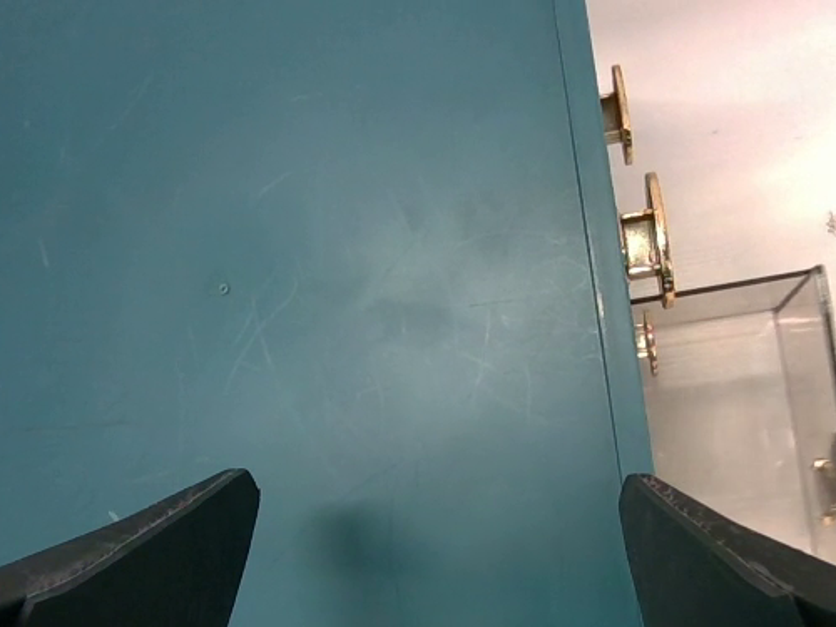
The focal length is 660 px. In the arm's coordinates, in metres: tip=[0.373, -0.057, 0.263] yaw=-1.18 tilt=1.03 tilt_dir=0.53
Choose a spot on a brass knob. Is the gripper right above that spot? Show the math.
Brass knob: at (646, 238)
Going straight down, the gripper lands at: (459, 487)
Offset right in the picture ~ 0.050 m
Offset up in the picture ~ 0.074 m
Picture right, in the arm's axes = (cos(yaw), sin(yaw)) = (cos(-1.18), sin(-1.18)) = (0.381, -0.925)
Picture up, in the arm's axes = (-sin(yaw), cos(yaw)) = (0.925, 0.381)
Move = offset right * picture right + offset up * picture up = 0.050 * (0.381, -0.925) + 0.074 * (0.925, 0.381) = (0.087, -0.018) m
Goal = tip + move = (0.373, -0.057) + (0.087, -0.018) = (0.460, -0.075) m
Length of the move = sqrt(0.087**2 + (-0.018)**2) = 0.089 m
Lined up (within 0.02 m)? 0.089 >= 0.02, so no
